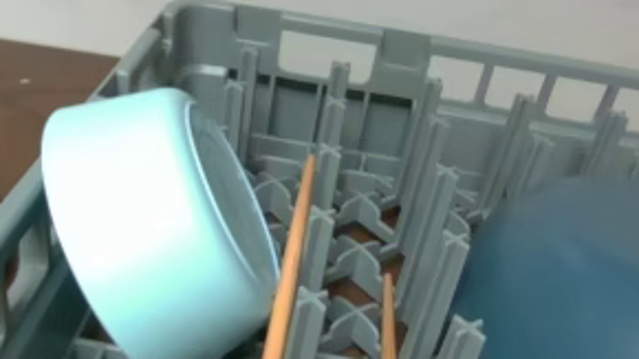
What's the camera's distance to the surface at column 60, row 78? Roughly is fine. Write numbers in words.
Fifty-six centimetres
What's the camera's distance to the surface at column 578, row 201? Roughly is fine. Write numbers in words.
Thirty centimetres
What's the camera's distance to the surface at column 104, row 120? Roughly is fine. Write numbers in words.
Twenty-five centimetres
